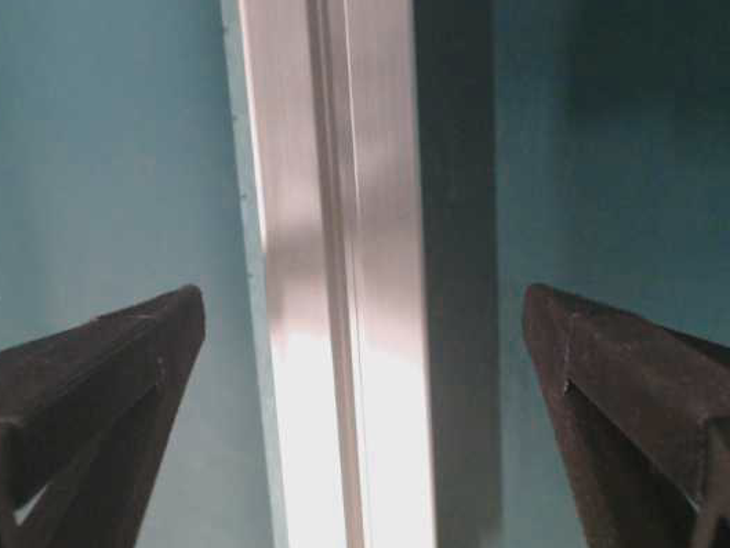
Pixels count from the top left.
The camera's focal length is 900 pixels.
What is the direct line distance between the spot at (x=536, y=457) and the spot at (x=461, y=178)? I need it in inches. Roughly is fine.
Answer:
approx. 3 in
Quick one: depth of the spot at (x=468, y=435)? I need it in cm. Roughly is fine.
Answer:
approx. 23 cm
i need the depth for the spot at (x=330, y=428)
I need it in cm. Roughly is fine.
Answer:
approx. 16 cm
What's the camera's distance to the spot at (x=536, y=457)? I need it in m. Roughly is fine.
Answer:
approx. 0.24 m
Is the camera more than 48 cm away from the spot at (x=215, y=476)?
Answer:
nope
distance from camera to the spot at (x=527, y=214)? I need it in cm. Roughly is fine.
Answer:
approx. 22 cm
